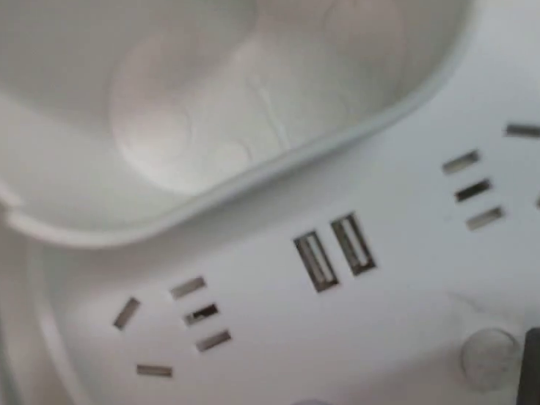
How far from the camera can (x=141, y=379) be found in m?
0.144

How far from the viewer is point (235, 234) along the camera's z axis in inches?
5.42

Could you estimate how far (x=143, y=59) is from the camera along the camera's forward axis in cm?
13.8

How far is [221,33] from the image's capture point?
0.138 m

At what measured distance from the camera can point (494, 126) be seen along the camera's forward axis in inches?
5.20

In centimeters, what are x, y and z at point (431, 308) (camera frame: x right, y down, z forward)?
(3.4, 2.2, 13.6)

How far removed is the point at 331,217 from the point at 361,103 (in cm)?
2.4

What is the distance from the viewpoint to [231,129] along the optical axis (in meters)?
0.140

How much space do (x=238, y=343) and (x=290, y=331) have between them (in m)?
0.011

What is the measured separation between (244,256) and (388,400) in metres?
0.043

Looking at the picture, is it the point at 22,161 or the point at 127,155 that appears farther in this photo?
the point at 127,155

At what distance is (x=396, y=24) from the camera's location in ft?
0.438

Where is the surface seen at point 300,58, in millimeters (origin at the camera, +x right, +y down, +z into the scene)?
(6, -30, 139)

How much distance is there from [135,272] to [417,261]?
59 mm

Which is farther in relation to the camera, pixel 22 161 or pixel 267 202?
pixel 267 202

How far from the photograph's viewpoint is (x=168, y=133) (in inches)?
5.52

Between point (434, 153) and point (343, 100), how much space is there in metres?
0.022

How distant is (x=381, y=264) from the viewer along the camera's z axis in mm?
136

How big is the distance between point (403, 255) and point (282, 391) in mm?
39

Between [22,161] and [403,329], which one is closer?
[22,161]

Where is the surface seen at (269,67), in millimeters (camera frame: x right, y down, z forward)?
(0, -28, 140)
